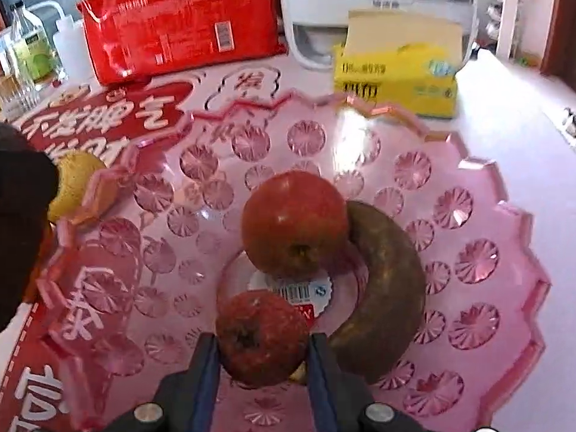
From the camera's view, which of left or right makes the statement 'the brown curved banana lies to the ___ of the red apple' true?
right
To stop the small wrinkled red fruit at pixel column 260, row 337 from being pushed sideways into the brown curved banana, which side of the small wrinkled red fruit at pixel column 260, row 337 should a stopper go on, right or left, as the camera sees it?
right
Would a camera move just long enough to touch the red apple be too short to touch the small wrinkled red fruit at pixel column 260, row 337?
no
